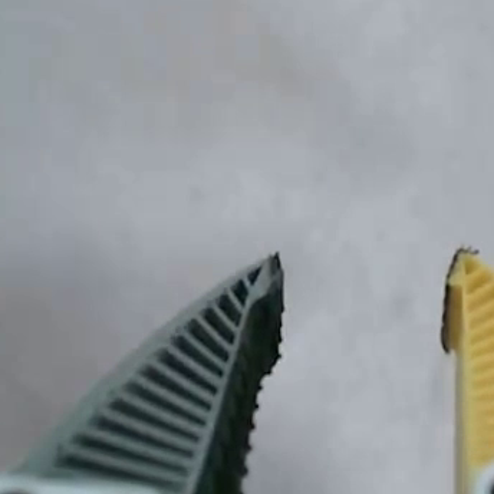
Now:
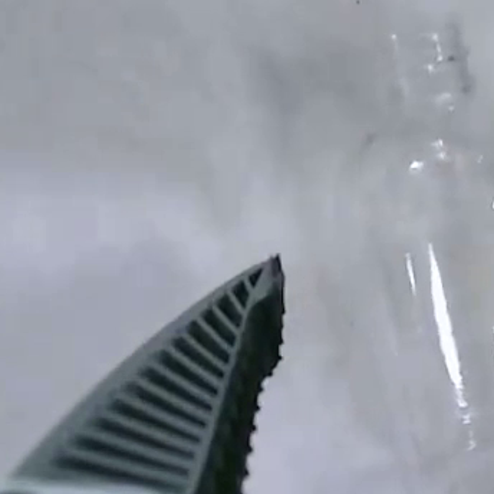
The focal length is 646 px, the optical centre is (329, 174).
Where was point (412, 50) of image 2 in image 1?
out of view
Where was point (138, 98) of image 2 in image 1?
out of view
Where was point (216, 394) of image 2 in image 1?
on the gripper
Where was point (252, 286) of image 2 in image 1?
on the gripper
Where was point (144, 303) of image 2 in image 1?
out of view
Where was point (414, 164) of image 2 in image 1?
out of view
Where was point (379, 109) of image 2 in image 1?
out of view
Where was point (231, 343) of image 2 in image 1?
on the gripper
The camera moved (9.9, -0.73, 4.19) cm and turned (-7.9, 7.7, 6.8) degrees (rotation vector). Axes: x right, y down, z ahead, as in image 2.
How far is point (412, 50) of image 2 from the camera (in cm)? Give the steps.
In image 1: out of view, so can't triangulate
Estimated depth ≈ 14.3 cm
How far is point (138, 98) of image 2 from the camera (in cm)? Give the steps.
In image 1: out of view, so can't triangulate
Estimated depth ≈ 13.8 cm
